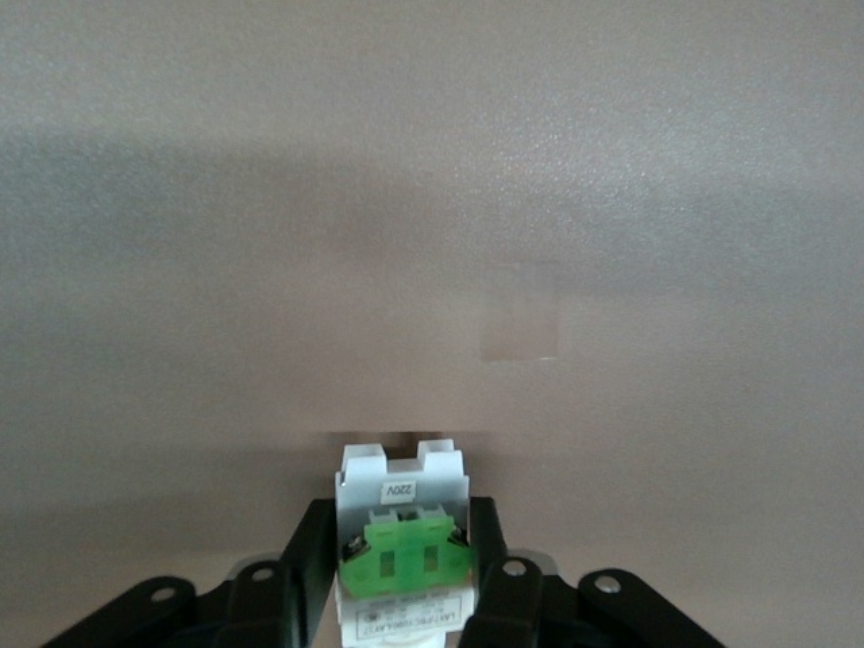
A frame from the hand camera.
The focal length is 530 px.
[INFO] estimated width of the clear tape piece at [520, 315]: 2 cm
